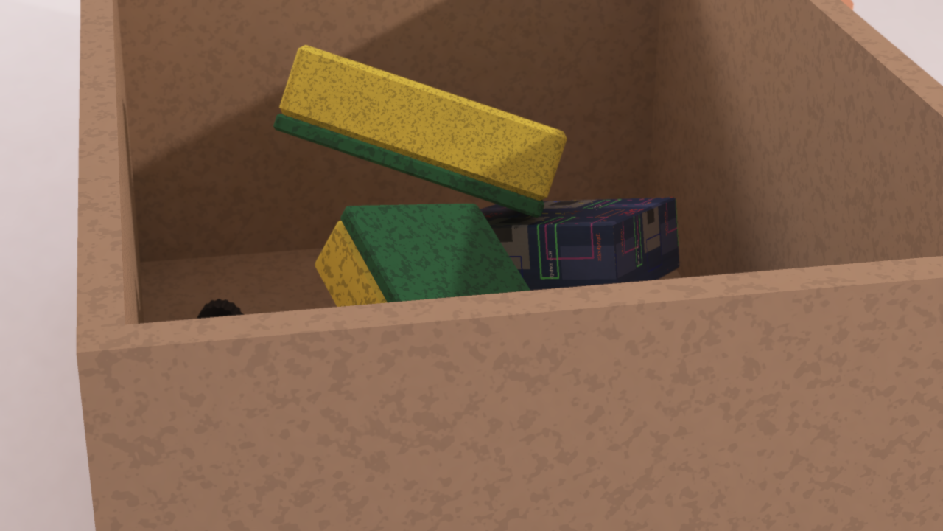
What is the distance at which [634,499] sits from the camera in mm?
427

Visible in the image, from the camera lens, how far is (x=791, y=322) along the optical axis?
411mm

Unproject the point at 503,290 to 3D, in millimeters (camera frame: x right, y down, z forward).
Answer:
(11, 8, 564)

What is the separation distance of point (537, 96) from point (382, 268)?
0.253 metres

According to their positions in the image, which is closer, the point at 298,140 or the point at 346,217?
the point at 346,217

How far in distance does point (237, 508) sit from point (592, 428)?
8.7 cm

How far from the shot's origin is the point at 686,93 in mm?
743

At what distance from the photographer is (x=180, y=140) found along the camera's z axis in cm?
75.4

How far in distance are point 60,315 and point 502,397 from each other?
1.253ft

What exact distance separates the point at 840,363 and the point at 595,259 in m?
0.192

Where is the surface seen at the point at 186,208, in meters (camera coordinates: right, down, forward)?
(-0.128, -0.026, 0.770)

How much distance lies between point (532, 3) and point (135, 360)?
1.354ft

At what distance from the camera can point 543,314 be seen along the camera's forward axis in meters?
0.397

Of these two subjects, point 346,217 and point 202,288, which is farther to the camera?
point 202,288

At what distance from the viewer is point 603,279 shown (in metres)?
0.604

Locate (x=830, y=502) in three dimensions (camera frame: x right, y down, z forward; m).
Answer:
(0.092, 0.061, 0.439)

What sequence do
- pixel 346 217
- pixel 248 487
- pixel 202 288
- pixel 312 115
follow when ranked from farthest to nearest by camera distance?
pixel 202 288
pixel 312 115
pixel 346 217
pixel 248 487

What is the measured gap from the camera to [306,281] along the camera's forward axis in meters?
0.763

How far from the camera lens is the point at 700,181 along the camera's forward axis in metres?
0.732

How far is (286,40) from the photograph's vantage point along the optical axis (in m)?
0.743

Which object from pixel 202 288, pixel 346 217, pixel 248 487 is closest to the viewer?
pixel 248 487

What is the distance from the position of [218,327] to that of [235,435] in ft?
0.086
